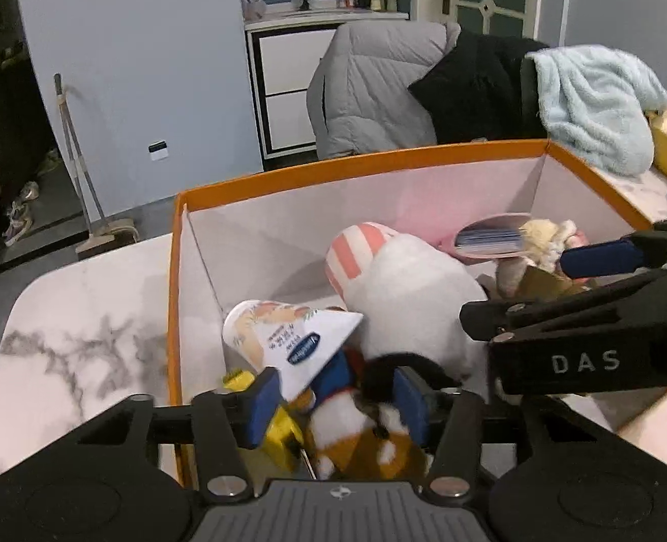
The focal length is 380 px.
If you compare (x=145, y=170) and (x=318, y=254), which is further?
(x=145, y=170)

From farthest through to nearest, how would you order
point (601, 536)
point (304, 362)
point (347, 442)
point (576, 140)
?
1. point (576, 140)
2. point (304, 362)
3. point (347, 442)
4. point (601, 536)

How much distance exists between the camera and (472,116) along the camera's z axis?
676mm

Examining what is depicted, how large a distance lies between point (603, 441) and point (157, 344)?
298 mm

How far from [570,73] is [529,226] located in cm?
46.1

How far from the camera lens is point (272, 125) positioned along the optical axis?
171.5 centimetres

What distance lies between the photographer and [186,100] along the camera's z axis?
1.430 m

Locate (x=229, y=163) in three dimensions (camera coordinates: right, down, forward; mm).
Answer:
(-496, -512, 1714)

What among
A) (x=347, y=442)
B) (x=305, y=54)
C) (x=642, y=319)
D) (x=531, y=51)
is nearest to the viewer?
(x=642, y=319)

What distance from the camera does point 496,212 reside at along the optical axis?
0.304 m

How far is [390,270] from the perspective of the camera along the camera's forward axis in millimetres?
197

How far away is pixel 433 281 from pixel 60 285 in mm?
378

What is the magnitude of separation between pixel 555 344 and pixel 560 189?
24.7 centimetres

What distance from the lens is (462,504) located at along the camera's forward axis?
0.055 meters

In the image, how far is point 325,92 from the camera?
776mm

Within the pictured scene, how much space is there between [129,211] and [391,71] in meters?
1.457

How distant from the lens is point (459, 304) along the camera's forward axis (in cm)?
18.6

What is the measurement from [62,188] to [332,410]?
2.750m

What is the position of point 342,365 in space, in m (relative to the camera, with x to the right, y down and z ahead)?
(0.005, 0.049, 0.194)

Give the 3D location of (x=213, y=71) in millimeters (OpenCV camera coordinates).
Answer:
(-507, -841, 1391)

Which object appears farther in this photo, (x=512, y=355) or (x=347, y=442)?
(x=347, y=442)

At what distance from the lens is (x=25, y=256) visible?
1.591 meters

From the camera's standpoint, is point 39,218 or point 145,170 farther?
point 39,218
